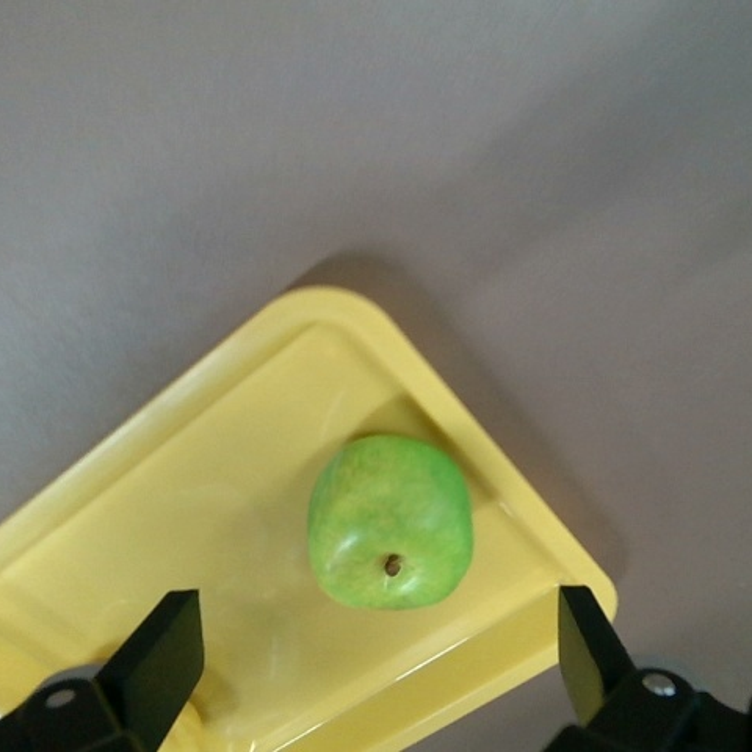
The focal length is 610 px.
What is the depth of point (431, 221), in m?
0.270
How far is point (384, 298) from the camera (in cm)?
28.5
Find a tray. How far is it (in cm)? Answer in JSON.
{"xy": [213, 486], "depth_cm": 32.0}
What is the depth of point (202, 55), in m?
0.237
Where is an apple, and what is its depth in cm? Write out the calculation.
Pixel: (390, 522)
Endpoints: (390, 434), (390, 610)
Size in the image = 610 - 434 = 176 px
True size ≈ 8.2 cm
Distance from the camera = focal length · true size / size in the image = 610 · 8.2 / 176 = 28.4 cm
